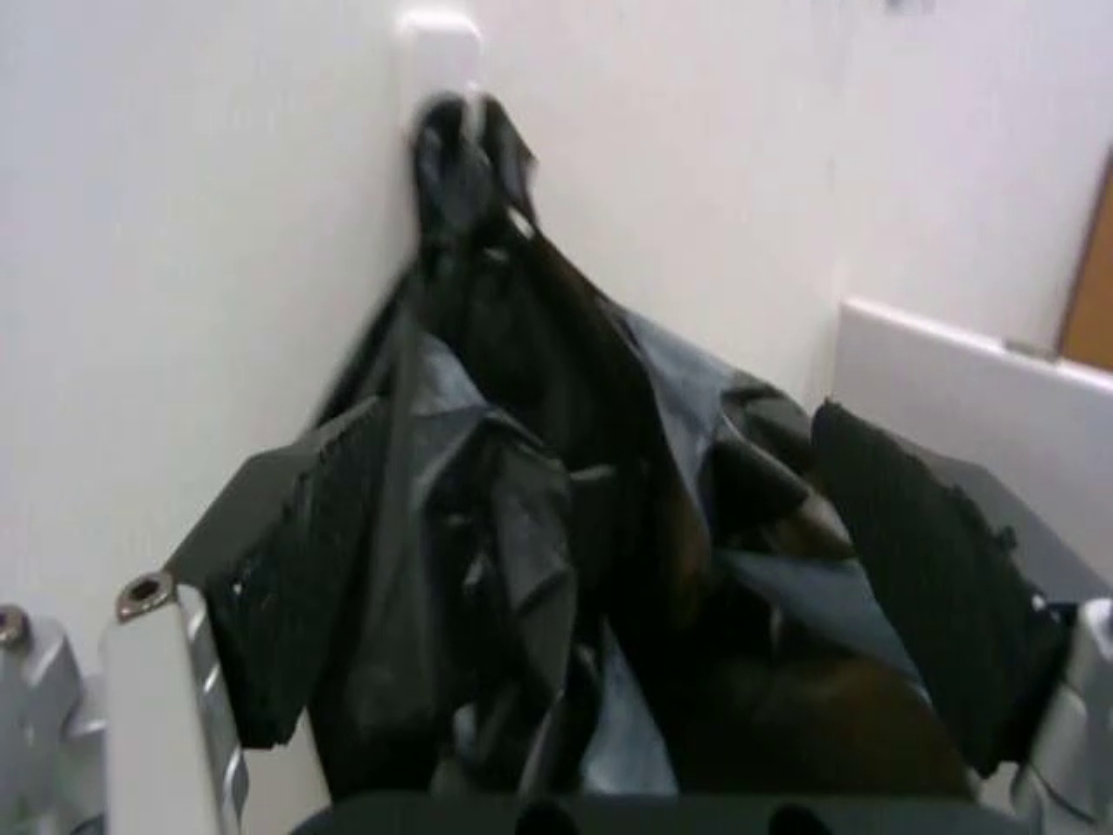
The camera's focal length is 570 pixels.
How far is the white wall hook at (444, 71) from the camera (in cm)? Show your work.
Actual size ~ 5.0 cm
Edges: (397, 71), (479, 71)
Apparent size = 479 - 397 = 82 px
Depth = focal length * actual size / apparent size = 570 * 5.0 / 82 = 34.8 cm
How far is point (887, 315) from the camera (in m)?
0.637
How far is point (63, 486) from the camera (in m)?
0.269
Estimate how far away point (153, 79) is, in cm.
25.4
